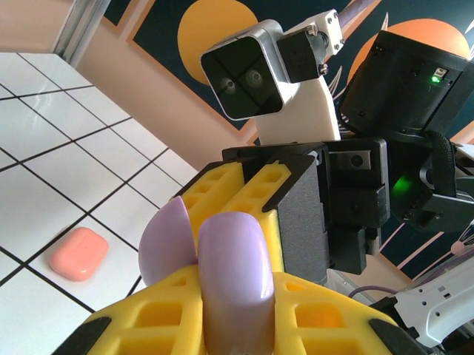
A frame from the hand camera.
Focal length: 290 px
**How wide is the coral-pink case, so I know how far to open the claw?**
4 centimeters

